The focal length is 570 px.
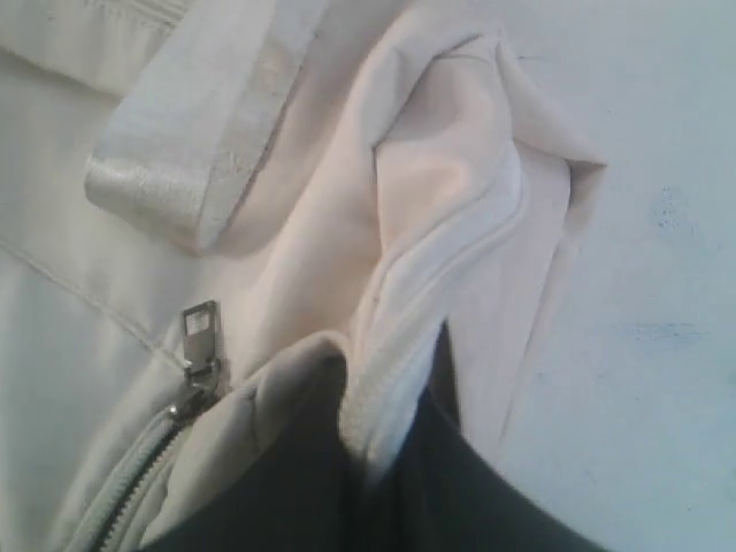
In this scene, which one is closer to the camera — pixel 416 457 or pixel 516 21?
pixel 416 457

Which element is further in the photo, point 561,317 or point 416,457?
point 561,317

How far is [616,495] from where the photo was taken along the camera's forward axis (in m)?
0.25

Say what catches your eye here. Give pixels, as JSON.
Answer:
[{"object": "pale webbing handle", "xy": [190, 161]}]

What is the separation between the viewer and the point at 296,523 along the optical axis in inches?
2.48

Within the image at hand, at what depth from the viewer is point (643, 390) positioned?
24.7 cm

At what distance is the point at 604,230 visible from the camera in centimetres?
24.5

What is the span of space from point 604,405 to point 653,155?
109 mm

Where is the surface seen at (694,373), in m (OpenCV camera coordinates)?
(0.137, 0.051, 0.240)

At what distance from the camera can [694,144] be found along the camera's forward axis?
0.763 ft

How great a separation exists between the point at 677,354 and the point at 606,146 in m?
0.09

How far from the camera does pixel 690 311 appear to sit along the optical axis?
0.781 ft

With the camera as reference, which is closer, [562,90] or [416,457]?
[416,457]

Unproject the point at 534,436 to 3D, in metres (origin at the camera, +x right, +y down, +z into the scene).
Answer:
(0.077, 0.085, 0.262)

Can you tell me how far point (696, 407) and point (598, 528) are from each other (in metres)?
0.07

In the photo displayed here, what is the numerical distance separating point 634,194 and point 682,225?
23mm

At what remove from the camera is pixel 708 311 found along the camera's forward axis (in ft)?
0.78

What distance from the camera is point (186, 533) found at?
61mm
